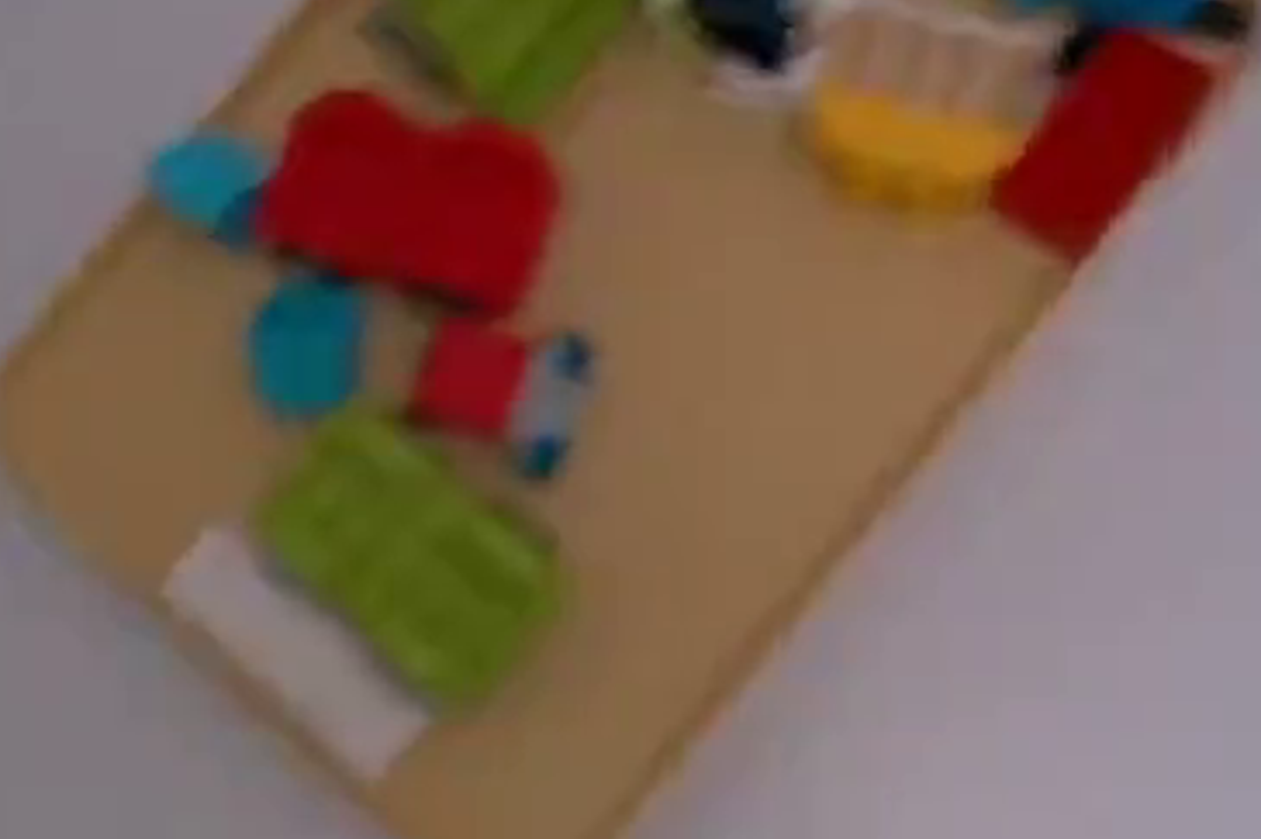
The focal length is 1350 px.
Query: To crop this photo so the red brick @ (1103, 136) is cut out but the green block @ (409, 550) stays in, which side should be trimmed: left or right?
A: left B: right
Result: B
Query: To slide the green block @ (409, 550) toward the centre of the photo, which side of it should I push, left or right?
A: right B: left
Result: B
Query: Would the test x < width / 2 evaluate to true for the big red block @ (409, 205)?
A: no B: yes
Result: B
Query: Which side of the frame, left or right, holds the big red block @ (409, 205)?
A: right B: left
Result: B
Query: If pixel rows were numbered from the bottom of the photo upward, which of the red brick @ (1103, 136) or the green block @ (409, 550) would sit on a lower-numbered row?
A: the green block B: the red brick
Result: A
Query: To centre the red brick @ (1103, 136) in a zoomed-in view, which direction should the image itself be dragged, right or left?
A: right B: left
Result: B
